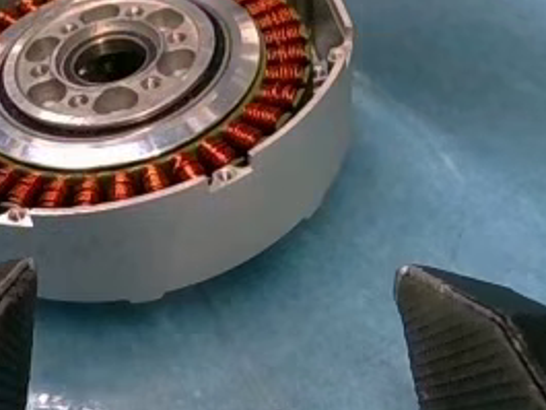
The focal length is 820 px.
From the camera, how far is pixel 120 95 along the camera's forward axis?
0.157 meters

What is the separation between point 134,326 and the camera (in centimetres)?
15.4

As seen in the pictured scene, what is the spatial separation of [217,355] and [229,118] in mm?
44

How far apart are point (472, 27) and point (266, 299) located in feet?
0.314

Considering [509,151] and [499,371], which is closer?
[499,371]

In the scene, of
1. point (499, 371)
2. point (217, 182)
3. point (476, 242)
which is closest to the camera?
point (499, 371)

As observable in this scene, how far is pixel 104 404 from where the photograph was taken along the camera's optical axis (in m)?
0.143

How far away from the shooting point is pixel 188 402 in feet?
0.469

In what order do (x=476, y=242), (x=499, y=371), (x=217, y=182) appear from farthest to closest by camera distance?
1. (x=476, y=242)
2. (x=217, y=182)
3. (x=499, y=371)

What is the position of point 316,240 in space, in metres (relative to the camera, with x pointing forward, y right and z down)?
(0.167, 0.008, 0.007)

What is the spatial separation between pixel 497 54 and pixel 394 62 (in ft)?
0.076

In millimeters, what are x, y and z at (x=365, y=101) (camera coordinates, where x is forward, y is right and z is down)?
(195, 21, -24)

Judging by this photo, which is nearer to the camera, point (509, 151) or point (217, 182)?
point (217, 182)

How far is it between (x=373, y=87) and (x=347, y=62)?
49mm

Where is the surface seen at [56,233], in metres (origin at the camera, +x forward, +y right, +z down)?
(0.130, -0.035, 0.005)

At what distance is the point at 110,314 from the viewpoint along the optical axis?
0.157 meters

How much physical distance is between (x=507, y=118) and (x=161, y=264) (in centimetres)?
8.9

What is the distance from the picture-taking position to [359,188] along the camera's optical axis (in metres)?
0.176

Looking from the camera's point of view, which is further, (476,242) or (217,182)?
(476,242)

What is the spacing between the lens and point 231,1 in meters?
0.175

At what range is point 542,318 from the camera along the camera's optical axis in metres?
0.088

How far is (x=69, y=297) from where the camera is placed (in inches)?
5.65
